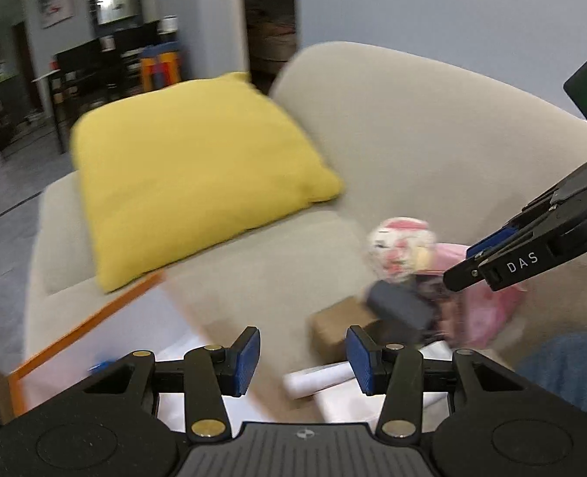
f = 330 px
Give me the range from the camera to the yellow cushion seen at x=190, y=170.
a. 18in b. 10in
a
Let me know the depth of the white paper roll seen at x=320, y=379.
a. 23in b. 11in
b
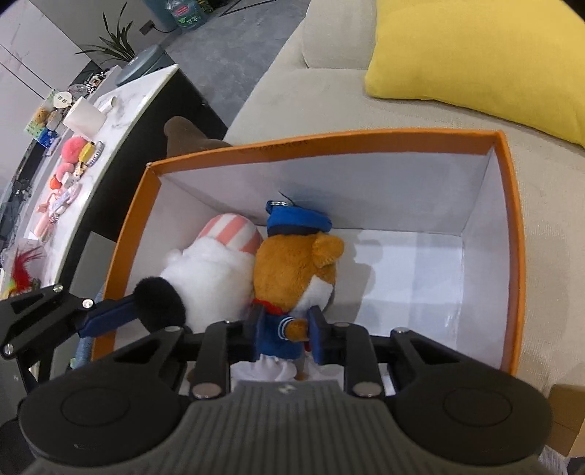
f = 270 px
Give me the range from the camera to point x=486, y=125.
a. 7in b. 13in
a
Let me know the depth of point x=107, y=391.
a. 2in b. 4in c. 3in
a
